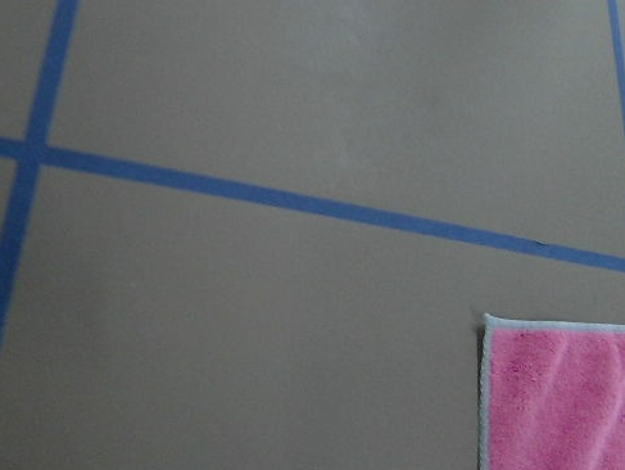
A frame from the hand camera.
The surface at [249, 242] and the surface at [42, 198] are 0.102 m apart.
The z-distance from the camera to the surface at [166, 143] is 0.303 m.
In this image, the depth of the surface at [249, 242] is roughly 0.309 m.
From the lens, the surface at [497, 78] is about 0.411 m away.
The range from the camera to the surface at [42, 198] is 0.272 m.
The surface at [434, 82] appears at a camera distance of 0.387 m.
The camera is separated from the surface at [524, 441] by 0.345 m.
